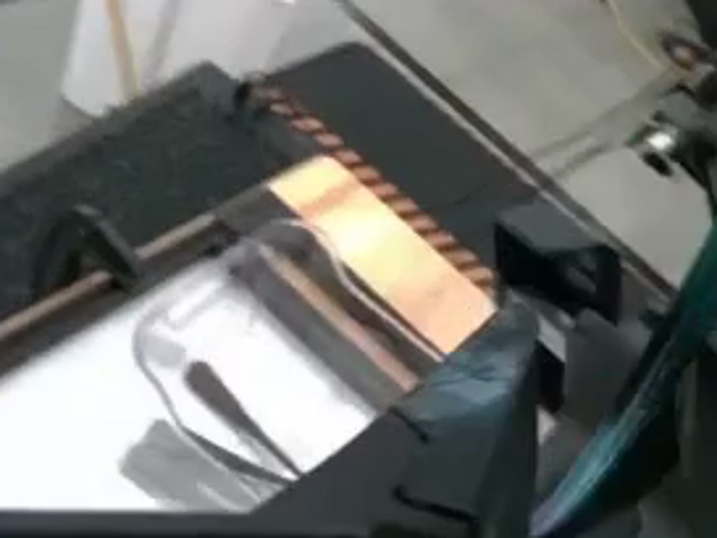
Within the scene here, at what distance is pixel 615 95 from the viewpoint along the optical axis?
3.044 meters

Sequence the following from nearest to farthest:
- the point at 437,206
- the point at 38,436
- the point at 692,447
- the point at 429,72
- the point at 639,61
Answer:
the point at 692,447
the point at 38,436
the point at 437,206
the point at 429,72
the point at 639,61

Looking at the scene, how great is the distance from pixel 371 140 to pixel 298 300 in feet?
5.133

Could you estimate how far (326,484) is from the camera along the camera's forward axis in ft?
0.216

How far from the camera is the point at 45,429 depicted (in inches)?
21.99

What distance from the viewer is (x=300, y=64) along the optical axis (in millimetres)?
2302

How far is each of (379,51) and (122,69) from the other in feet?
3.483

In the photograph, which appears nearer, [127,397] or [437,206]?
[127,397]

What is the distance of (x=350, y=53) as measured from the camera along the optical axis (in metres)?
2.421

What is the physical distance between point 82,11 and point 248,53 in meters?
0.351

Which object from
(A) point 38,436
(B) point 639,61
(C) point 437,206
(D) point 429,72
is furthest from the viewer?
(B) point 639,61

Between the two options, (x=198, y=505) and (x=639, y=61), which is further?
(x=639, y=61)

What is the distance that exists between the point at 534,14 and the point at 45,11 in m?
1.815

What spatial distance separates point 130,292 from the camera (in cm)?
63.1

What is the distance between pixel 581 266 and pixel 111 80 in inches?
69.88

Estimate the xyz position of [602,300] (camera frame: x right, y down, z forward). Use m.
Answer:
(0.064, 0.008, 0.216)

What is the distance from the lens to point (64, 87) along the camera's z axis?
1.947 metres

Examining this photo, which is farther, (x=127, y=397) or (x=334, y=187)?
(x=334, y=187)

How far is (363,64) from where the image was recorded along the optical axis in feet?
7.948

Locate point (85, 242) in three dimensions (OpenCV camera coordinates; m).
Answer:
(-0.183, -0.020, 0.632)

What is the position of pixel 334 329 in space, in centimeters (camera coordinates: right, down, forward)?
(-1.5, 4.5, 67.4)

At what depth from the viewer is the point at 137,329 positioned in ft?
2.043

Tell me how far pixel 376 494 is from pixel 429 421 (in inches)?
0.47
